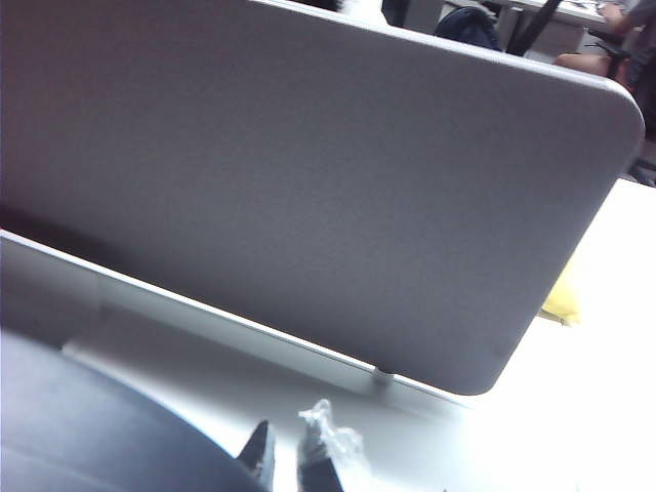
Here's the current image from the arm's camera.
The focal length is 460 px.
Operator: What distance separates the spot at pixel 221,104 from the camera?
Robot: About 36.3cm from the camera.
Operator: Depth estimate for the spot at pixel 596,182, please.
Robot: It's about 30.7cm away.
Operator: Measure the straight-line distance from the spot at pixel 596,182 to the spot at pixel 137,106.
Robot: About 35.1cm, straight-line.
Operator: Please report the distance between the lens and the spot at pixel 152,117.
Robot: 38.9cm from the camera.
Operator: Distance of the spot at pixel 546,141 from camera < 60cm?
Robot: yes
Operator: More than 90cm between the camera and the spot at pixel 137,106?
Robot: no
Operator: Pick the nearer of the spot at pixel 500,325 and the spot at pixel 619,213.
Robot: The spot at pixel 500,325, it seems.
